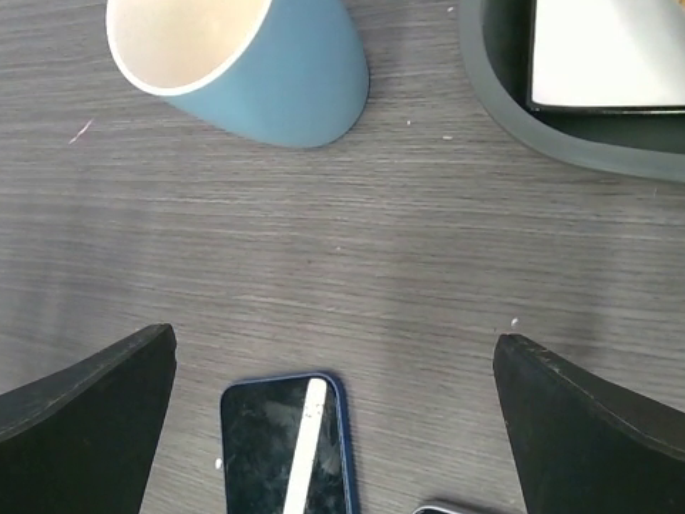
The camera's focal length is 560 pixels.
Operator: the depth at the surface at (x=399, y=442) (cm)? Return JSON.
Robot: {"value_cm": 25.3}
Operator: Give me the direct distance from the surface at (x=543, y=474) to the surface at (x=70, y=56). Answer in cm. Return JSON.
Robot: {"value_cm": 40.9}
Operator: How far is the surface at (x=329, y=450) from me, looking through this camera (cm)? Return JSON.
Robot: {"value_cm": 26.0}
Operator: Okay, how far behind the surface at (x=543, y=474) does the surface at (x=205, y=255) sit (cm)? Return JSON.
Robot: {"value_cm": 20.5}
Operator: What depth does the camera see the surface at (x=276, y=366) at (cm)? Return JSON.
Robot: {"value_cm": 28.7}
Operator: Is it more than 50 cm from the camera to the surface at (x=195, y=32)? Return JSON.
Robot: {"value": false}
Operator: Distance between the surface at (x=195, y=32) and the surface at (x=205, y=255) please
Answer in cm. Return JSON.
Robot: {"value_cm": 12.1}
